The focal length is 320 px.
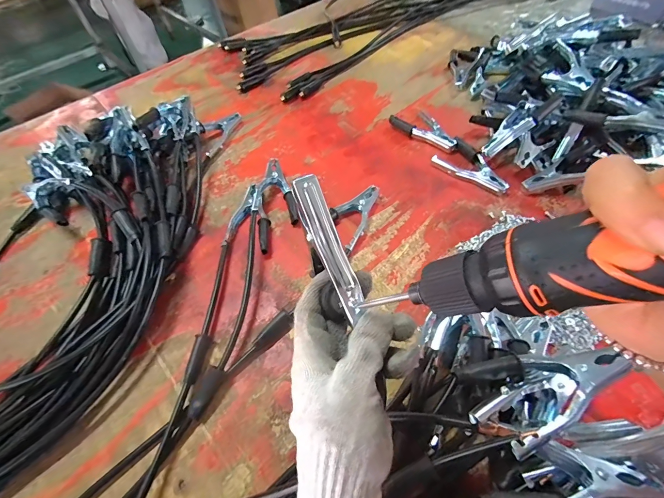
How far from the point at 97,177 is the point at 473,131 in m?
0.725

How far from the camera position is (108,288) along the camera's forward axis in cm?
47.7

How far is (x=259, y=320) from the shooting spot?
0.458 meters

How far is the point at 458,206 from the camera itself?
555 mm

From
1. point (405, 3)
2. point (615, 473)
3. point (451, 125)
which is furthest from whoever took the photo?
point (405, 3)

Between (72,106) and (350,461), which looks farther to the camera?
(72,106)

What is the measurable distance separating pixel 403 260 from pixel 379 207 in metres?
0.118

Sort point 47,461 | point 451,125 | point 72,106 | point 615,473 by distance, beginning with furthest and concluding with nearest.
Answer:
point 72,106 > point 451,125 > point 47,461 > point 615,473

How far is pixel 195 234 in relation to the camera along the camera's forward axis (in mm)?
537

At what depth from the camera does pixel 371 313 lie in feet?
0.746

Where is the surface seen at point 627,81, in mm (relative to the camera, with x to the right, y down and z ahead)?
(546, -310, 585)

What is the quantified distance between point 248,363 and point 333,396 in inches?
10.33

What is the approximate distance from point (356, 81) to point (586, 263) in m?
0.781

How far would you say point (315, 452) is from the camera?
0.186 metres

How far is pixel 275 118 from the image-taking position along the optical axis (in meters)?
0.719

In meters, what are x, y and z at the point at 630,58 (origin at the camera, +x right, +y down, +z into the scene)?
(0.569, -0.364, 0.605)

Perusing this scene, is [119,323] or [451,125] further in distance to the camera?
[451,125]

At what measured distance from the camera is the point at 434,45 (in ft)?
2.911

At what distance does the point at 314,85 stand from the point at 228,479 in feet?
2.529

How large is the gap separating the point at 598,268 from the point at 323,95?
0.757m

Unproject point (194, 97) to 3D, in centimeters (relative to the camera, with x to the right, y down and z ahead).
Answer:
(-33.5, -36.8, 77.0)

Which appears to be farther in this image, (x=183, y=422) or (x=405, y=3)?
(x=405, y=3)

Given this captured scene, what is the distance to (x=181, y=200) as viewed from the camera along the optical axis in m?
0.549
